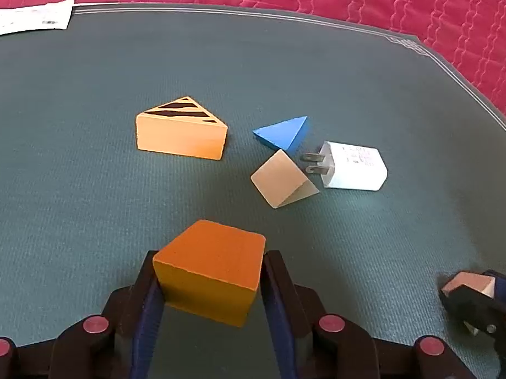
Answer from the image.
If a cloth is pulled across the picture starting from the right edge, which gets covered first: the blue triangle or the orange wooden block at (x=207, y=270)? Format: JSON
=> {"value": "the blue triangle"}
For the orange wooden block at (x=207, y=270) and the blue triangle to be equally far from the camera by moving only the orange wooden block at (x=207, y=270), should the orange wooden block at (x=207, y=270) go toward the camera or away from the camera? Format: JSON
=> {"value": "away from the camera"}
Measuring how far the blue triangle is from the orange wooden block at (x=207, y=270), with the tape's end hooked on the orange wooden block at (x=207, y=270), which way does the tape run across the photo: left or right? Format: JSON
=> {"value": "right"}
Suppose you tipped the photo onto its side so its top edge faced right. Which of the orange wooden block at (x=207, y=270) or the blue triangle would sit nearer the right edge? Format: JSON
=> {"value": "the blue triangle"}
